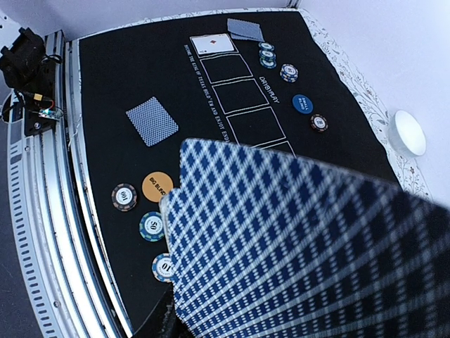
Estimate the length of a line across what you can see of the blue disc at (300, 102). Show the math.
True span ≈ 4.7 cm
Opposite edges: (294, 96), (310, 112)
Apparent span = √((310 − 294)² + (112 − 96)²) = 23 px
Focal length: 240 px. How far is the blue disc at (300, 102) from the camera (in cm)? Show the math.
Distance = focal length × true span / apparent span = 240 × 4.7 / 23 = 49.0 cm
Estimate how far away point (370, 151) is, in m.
0.467
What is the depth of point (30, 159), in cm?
32.8
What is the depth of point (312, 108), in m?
0.476
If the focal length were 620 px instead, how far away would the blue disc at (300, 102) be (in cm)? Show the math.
Distance = focal length × true span / apparent span = 620 × 4.7 / 23 = 126.7 cm
